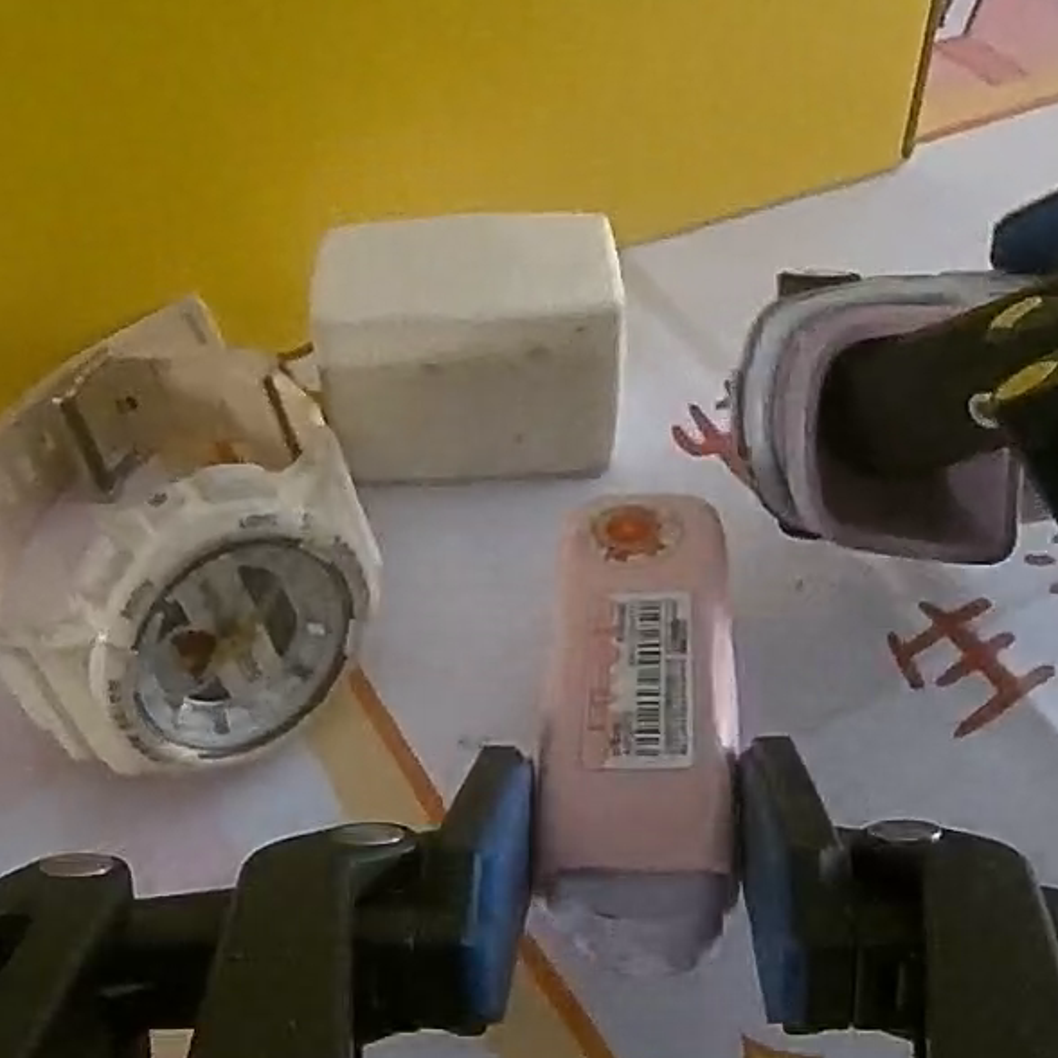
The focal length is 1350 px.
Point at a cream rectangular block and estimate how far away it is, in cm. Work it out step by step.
Pixel: (466, 371)
Edges: (313, 348), (623, 348)
Apparent span = 623 - 313 = 310 px
True span ~ 5.2 cm
Depth = focal length * true span / apparent span = 1350 * 5.2 / 310 = 22.6 cm
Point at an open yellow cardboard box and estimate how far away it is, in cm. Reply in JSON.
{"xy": [376, 20], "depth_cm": 22.4}
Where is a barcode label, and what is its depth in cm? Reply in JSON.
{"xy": [646, 713], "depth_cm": 15.0}
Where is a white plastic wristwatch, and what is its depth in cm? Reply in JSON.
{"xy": [188, 578], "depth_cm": 17.5}
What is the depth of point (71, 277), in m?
0.225
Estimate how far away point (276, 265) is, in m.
0.248
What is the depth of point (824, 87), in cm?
29.4
